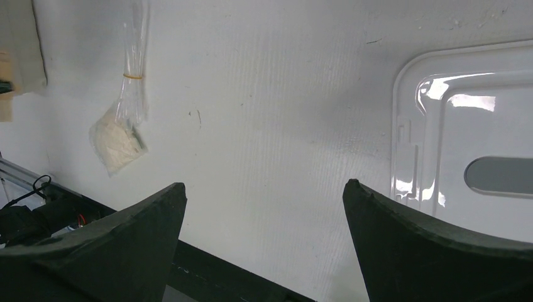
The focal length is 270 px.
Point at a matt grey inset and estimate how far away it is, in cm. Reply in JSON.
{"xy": [494, 174], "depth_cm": 23.3}
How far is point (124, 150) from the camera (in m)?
0.45
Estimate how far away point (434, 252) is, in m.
0.07
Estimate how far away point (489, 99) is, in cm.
22.1
